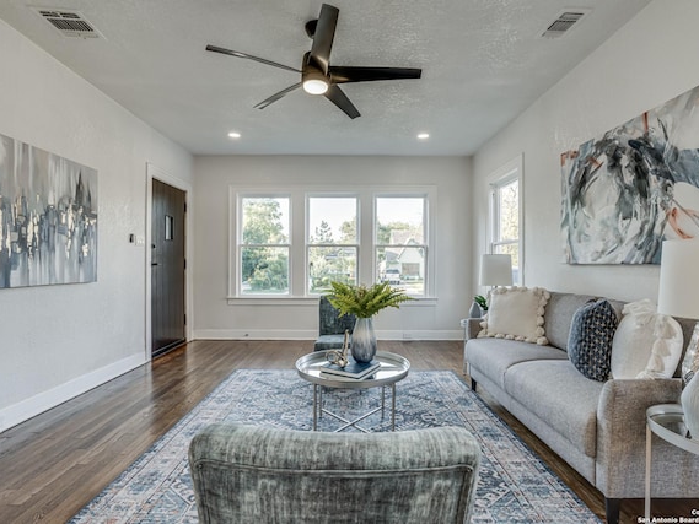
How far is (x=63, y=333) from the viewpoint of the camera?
324cm

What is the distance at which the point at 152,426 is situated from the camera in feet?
9.06

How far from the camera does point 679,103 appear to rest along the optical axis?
7.11 feet

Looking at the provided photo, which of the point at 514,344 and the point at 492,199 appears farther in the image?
the point at 492,199

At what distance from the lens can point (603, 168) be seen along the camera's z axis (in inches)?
109

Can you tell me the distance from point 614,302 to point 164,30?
3.47m

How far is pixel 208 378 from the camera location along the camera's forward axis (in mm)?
3874

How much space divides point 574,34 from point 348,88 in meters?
1.76

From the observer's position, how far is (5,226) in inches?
104

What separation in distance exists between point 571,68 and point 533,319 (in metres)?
2.04

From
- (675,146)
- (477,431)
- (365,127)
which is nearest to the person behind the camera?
(675,146)

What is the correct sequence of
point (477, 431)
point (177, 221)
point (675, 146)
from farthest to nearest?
1. point (177, 221)
2. point (477, 431)
3. point (675, 146)

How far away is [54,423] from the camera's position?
2.79 meters

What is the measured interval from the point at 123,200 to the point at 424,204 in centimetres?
386

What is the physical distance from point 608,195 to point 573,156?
1.86 ft

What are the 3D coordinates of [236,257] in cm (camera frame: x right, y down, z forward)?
(-165, -7, 580)

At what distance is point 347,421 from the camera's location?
2791 millimetres

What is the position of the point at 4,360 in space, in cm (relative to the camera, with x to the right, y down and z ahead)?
(-232, 66, 268)

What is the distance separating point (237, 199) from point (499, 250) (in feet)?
12.1

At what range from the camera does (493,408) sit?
122 inches

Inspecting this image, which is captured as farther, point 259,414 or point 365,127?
point 365,127

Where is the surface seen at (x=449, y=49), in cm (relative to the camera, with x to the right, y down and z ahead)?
(73, -155, 290)

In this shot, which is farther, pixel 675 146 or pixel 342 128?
pixel 342 128
